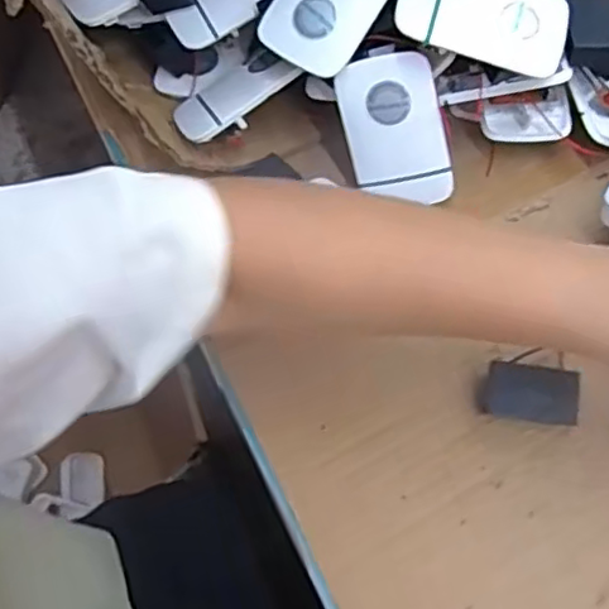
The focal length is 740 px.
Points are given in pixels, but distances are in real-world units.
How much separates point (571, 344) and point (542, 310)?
18mm

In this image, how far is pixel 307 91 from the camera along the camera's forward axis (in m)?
0.461

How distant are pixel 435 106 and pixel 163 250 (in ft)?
0.678

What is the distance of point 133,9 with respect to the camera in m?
0.465

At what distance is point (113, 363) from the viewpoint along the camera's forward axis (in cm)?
29.5

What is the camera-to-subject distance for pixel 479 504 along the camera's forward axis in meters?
0.386

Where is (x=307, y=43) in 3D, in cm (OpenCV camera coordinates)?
(0.2, -15.2, 41.8)

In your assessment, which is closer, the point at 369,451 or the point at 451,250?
the point at 451,250

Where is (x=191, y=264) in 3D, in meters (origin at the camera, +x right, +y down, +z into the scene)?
(-0.045, -0.017, 0.308)

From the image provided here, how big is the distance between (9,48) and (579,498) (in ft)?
4.928

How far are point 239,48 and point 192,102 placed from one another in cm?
4.8

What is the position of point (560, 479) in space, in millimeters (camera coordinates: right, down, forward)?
(136, 92, 388)

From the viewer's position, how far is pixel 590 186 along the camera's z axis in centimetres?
45.7

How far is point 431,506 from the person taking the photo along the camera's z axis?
15.35 inches

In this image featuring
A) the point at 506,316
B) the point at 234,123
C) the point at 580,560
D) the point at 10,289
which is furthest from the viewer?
the point at 234,123

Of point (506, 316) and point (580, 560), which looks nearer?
point (506, 316)

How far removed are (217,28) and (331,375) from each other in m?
0.225

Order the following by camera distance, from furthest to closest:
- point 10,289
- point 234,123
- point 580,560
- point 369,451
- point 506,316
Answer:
point 234,123 → point 369,451 → point 580,560 → point 506,316 → point 10,289

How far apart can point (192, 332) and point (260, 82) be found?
0.632 ft

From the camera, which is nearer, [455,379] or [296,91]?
[455,379]

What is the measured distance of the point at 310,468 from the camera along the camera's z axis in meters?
0.408

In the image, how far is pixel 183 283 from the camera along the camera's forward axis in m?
0.311

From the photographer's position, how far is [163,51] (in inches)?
19.44
